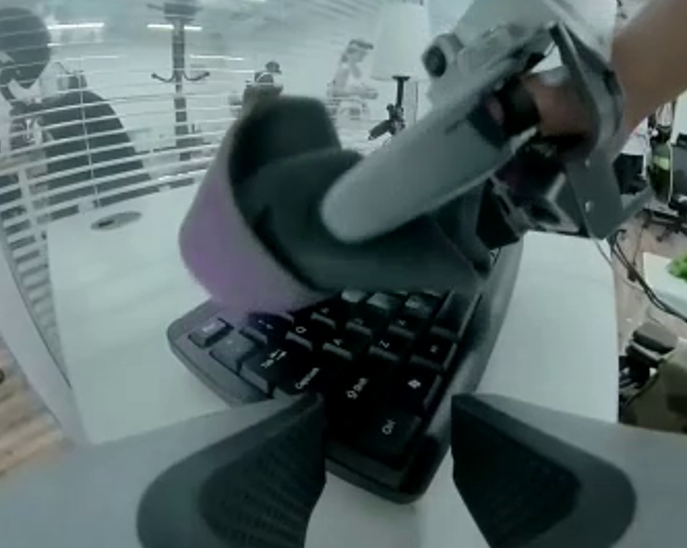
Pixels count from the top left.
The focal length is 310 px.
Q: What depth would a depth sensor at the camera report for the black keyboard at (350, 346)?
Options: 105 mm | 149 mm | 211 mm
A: 149 mm
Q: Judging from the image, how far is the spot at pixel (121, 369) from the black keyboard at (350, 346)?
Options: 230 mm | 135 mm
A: 135 mm
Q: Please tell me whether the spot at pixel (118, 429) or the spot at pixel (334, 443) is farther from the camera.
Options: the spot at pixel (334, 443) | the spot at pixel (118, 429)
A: the spot at pixel (118, 429)
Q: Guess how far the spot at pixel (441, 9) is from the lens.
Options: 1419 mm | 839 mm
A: 839 mm
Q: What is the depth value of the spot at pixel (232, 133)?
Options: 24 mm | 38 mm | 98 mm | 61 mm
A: 98 mm
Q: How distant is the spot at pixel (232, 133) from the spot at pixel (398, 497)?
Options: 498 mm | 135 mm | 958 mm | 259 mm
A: 135 mm
